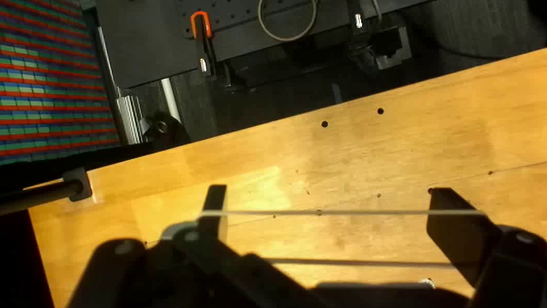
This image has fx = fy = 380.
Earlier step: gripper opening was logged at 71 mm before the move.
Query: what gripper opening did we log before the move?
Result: 71 mm
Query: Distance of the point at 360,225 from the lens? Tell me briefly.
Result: 56.9 centimetres or so.
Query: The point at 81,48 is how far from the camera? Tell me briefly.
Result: Maybe 112.6 centimetres.
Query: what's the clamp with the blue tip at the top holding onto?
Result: Its tip is orange, not blue.
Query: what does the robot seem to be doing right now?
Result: No clear task is visible; the gripper is just open over a mostly bare area.
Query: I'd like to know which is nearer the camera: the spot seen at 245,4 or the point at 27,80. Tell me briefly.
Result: The spot seen at 245,4 is nearer.
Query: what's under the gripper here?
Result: A light wooden tabletop with a few small dark holes in it.
